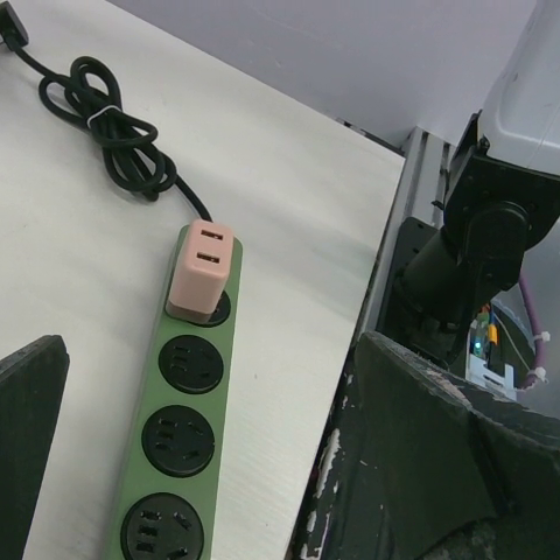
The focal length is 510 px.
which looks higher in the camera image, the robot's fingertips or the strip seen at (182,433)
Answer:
the robot's fingertips
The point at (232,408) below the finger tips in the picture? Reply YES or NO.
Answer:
YES
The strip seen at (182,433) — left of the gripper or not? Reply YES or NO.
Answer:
YES
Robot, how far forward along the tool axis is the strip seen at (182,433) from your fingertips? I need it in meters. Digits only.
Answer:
0.021
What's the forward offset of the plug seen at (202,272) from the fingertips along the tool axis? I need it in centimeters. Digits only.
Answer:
9.0
